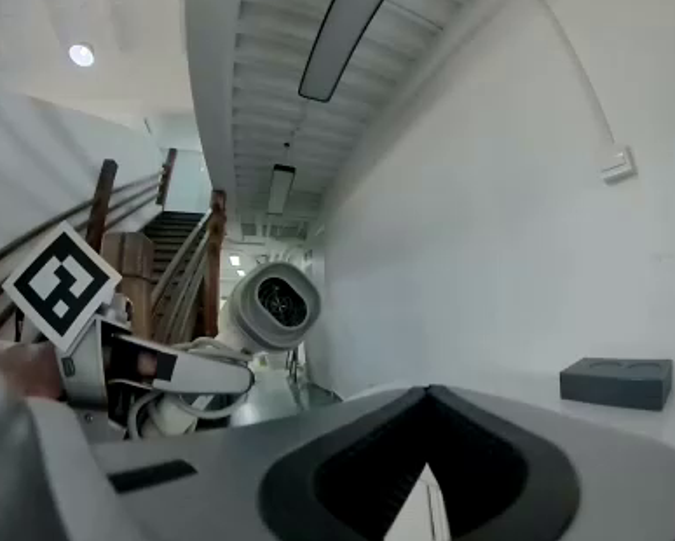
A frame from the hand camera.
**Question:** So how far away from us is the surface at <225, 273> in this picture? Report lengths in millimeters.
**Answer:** 5328 mm.

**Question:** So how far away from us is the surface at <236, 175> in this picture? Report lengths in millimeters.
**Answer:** 3229 mm.

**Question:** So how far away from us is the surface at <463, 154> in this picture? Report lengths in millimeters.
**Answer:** 1006 mm.

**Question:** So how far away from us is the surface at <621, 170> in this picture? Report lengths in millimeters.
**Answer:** 369 mm.

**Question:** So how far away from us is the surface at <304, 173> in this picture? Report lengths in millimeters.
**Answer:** 3148 mm.

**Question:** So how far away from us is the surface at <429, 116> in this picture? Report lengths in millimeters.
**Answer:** 1268 mm.

